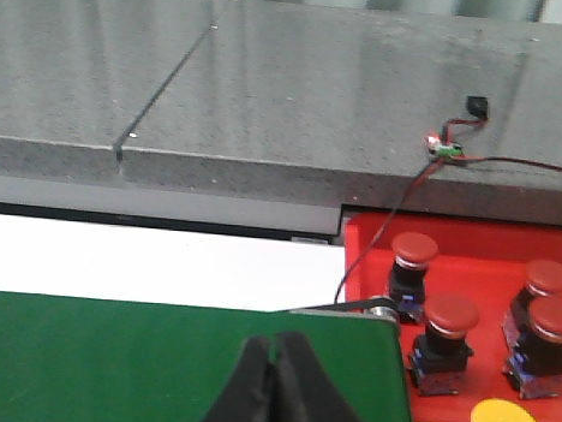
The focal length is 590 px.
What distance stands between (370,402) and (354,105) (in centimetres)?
41.1

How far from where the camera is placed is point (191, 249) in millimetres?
595

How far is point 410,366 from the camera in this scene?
467mm

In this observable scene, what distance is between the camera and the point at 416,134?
0.631 m

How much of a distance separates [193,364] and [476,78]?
1.933 ft

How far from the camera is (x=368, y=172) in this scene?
1.810 feet

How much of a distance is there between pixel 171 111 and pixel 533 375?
43.0cm

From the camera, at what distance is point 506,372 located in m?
0.468

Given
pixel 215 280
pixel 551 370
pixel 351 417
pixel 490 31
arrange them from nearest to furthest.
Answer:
pixel 351 417, pixel 551 370, pixel 215 280, pixel 490 31

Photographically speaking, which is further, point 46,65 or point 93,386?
point 46,65

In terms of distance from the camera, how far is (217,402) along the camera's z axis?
0.087 metres

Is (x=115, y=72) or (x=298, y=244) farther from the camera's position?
(x=115, y=72)

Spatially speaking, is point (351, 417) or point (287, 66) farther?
point (287, 66)

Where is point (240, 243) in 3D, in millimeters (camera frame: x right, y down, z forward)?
(-42, 33, 607)

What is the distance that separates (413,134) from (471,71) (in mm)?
251

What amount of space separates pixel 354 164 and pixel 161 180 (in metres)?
0.188

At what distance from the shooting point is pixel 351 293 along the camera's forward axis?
501mm

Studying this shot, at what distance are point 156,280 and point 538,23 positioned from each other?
86.5cm

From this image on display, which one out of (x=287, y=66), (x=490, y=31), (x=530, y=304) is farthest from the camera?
(x=490, y=31)

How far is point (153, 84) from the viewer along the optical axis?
0.701 m

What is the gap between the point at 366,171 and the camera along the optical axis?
0.553 meters

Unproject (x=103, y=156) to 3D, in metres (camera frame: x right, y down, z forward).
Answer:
(-0.169, -0.052, 0.565)

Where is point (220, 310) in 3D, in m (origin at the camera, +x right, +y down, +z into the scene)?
(-0.043, 0.071, 0.417)
